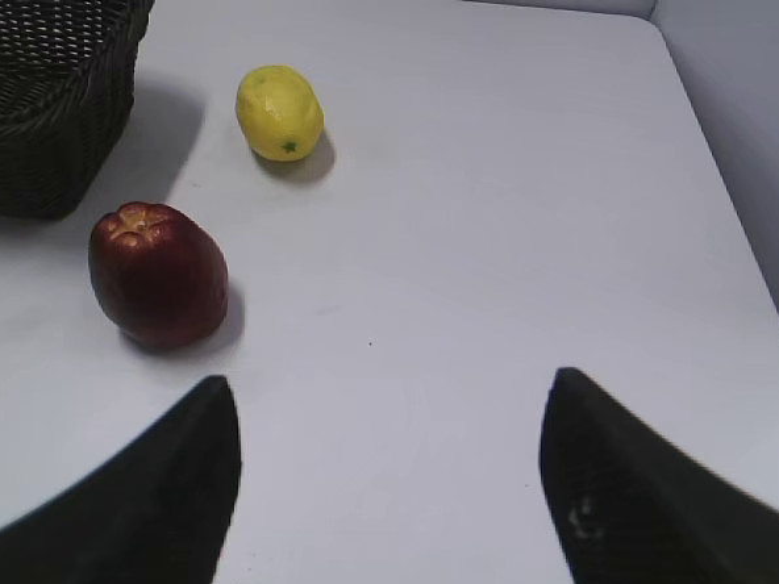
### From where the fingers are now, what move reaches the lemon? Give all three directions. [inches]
3.0 inches to the left, 0.1 inches up, 14.4 inches forward

